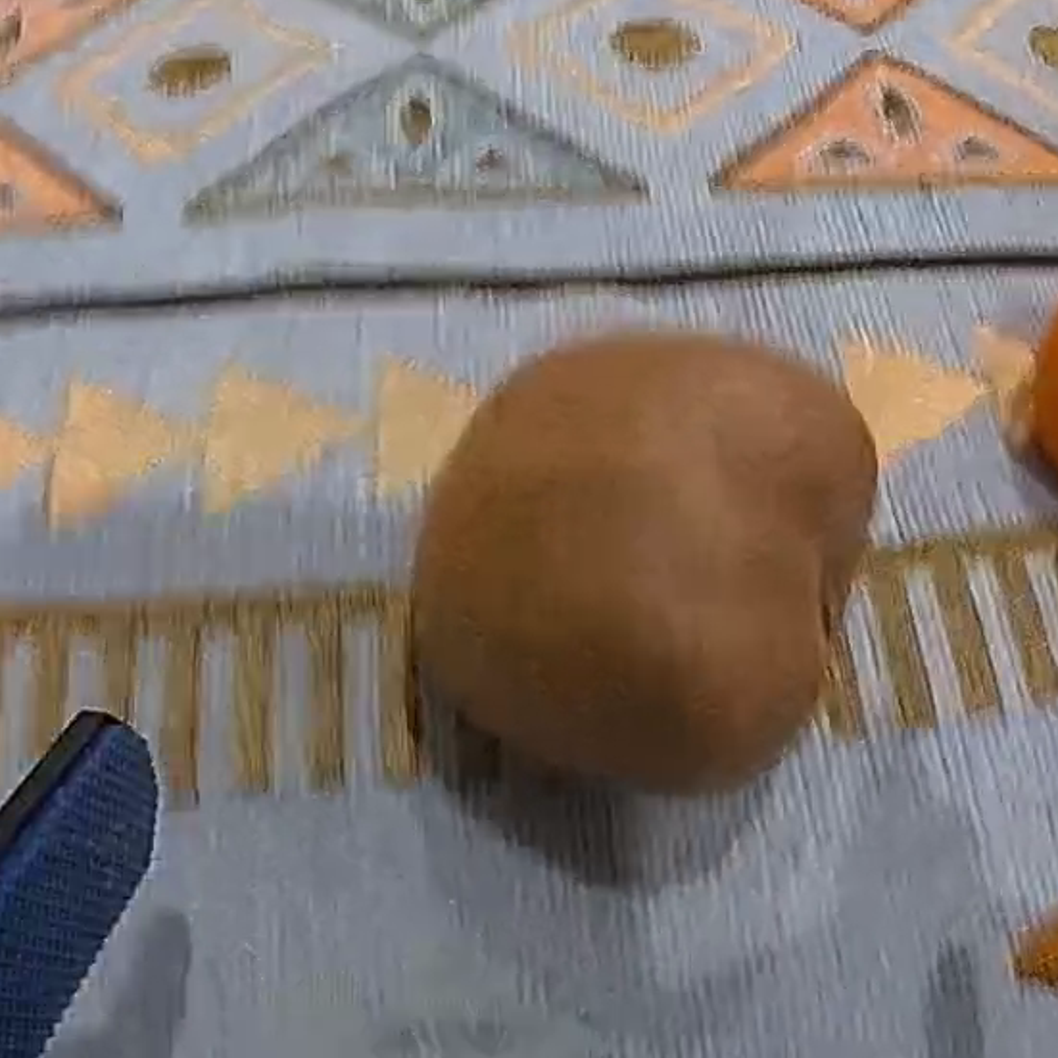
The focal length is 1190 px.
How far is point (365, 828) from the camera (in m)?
0.152
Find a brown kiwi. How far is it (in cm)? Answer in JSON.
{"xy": [646, 561], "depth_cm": 13.0}
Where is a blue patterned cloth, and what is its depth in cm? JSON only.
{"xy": [436, 83], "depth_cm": 24.1}
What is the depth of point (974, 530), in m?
0.189
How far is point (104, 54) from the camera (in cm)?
24.1
